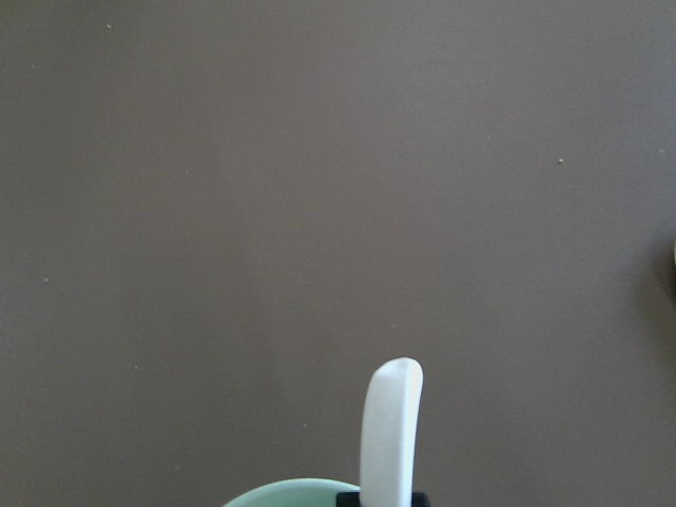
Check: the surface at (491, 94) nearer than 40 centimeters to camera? Yes.
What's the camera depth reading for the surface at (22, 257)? Roughly 31 centimeters.
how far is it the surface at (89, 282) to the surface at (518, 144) Roughly 26 centimeters.
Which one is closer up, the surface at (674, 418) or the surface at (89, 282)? The surface at (674, 418).
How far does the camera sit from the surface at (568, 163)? Roughly 27 centimeters.
